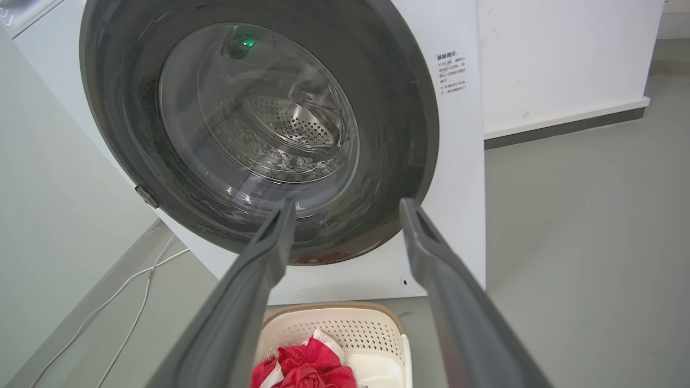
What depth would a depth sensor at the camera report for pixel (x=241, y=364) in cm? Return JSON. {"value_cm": 6.5}
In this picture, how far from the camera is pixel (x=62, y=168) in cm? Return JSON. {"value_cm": 99.9}
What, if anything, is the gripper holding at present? The gripper is not holding anything.
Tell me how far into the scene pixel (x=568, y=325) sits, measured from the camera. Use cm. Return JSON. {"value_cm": 48.2}
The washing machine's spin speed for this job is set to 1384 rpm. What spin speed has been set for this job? 1384 rpm
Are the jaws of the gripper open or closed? The jaws of the gripper are open.
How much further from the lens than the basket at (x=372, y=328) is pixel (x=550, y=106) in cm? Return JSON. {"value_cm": 34.1}
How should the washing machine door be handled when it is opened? Pull gently by its edge.
